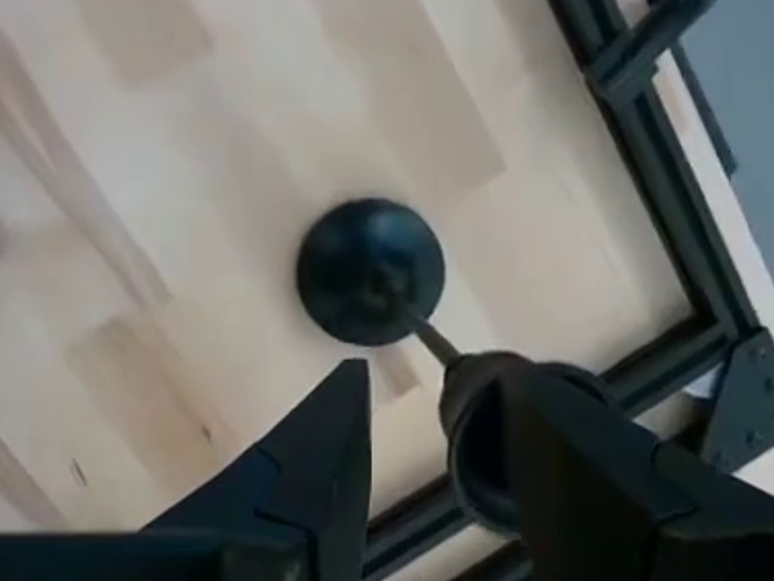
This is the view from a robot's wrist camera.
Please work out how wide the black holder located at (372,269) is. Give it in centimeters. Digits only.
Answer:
6.8
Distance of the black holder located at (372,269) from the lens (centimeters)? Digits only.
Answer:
30.6
